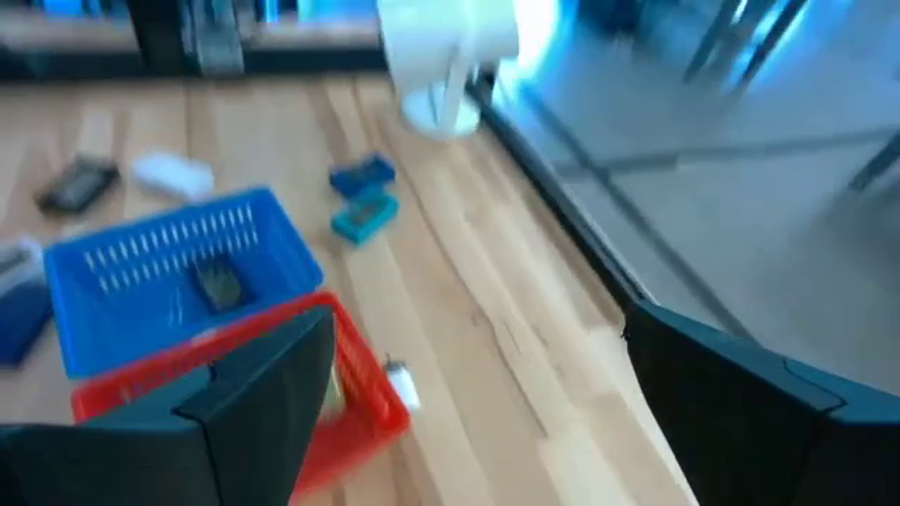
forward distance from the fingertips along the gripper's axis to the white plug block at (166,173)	33.5cm
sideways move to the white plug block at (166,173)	27.9cm left
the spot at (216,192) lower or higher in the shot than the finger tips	higher
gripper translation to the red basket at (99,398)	20.8cm left, 11.2cm down, 11.5cm forward
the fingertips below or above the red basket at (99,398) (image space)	above
